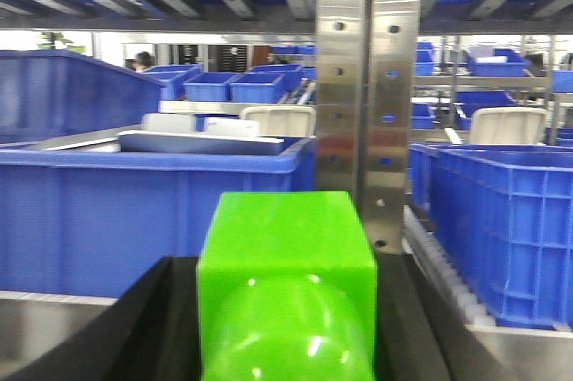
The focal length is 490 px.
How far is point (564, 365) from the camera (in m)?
0.449
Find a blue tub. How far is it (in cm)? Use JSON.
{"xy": [122, 219], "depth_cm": 48.5}
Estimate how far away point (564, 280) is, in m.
0.459
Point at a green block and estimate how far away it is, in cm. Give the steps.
Pixel: (287, 303)
Endpoints: (198, 299), (376, 299)
Size in the image = 376 - 198 = 178 px
Real size ≈ 3.1 cm
Depth = focal length · real size / size in the image = 490 · 3.1 / 178 = 8.5 cm
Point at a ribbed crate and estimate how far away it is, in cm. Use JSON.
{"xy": [527, 230], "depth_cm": 48.1}
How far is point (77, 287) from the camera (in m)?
0.518
